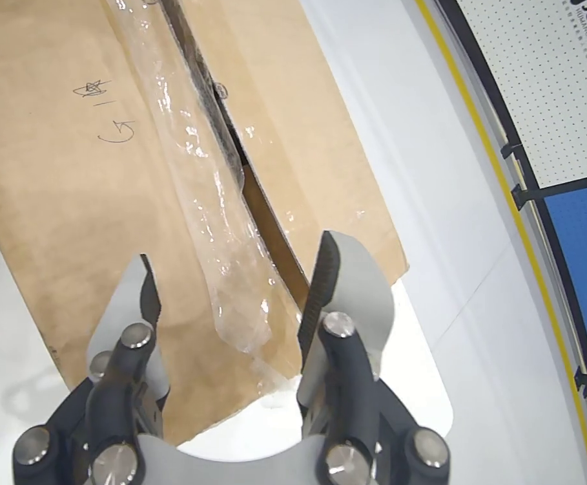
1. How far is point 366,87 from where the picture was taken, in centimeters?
It's 140.9 cm away.
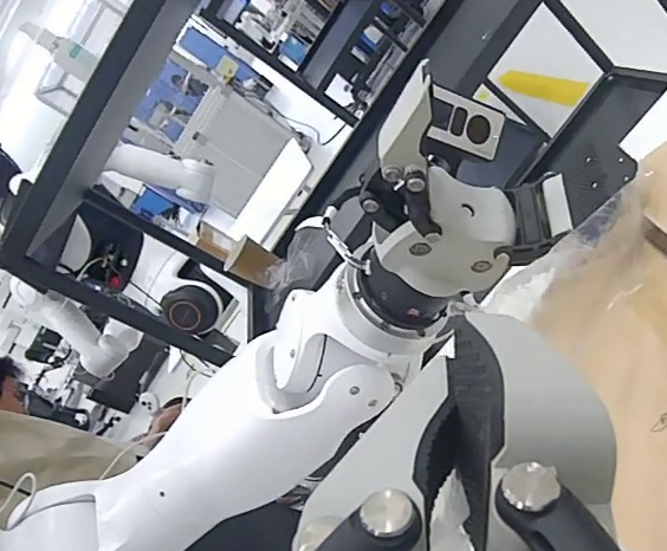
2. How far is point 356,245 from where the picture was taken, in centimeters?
It's 37.7 cm away.
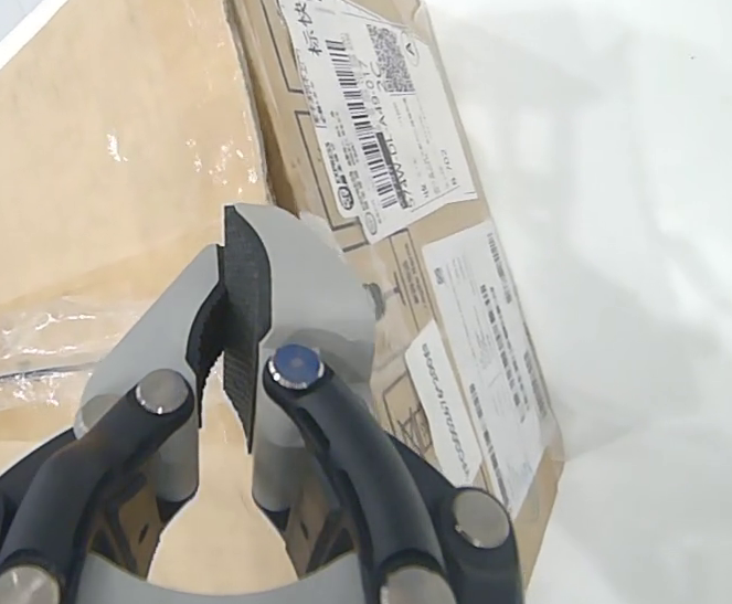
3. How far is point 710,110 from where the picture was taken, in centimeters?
It's 22.9 cm away.
